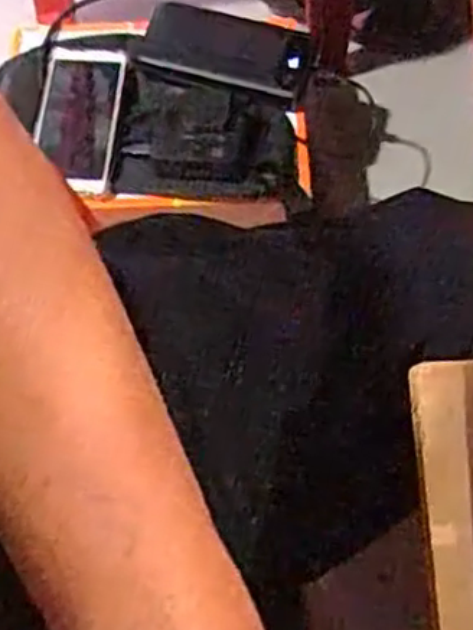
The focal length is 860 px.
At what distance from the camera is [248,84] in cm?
73.8

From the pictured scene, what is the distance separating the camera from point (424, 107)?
92.8cm

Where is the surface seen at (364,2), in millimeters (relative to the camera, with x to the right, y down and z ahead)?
(136, -335, 888)

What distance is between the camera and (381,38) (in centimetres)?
91.9

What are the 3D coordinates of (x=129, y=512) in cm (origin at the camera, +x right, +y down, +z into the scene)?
(-2.5, 4.5, 20.7)

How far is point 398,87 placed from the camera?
0.92 meters

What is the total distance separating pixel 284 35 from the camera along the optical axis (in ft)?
2.42

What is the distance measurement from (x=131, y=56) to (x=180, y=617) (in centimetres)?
64.7

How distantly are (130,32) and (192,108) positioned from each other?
0.11m

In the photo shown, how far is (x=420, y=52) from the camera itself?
0.92m

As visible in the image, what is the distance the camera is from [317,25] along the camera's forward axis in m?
0.92

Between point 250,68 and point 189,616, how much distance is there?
0.61 m

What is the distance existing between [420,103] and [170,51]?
314 mm

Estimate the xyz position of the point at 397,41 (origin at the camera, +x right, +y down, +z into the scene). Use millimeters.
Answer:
(178, -303, 918)

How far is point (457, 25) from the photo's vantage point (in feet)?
2.92

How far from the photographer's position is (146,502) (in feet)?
0.69
